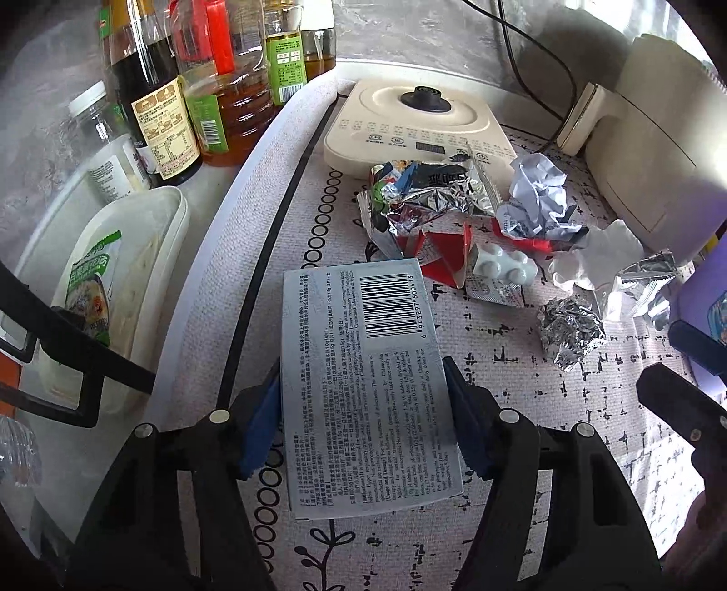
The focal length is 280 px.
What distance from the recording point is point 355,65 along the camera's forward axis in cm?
28.3

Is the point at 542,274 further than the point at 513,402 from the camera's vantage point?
Yes

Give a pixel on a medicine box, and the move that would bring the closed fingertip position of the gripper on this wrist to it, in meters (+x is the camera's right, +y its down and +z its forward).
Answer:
(364, 363), offset (0.001, -0.008, -0.029)

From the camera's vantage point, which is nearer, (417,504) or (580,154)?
(417,504)

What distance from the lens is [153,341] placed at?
12.9 cm

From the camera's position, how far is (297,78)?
0.724 feet

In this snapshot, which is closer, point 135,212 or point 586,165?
point 135,212

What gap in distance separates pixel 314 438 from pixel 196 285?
92 millimetres

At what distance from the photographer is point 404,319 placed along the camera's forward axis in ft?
0.363

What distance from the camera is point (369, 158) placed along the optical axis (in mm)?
181

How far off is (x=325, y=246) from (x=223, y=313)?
0.247ft

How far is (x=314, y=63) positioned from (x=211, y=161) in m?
0.160

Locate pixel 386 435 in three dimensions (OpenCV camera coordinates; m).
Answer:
(0.008, 0.050, 0.088)

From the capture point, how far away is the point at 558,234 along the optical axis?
14.7 centimetres

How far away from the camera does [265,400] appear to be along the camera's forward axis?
0.086 metres

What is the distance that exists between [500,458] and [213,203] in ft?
0.791

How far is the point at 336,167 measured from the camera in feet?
0.631

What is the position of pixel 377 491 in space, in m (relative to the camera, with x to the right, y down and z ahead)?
(0.005, 0.069, 0.079)
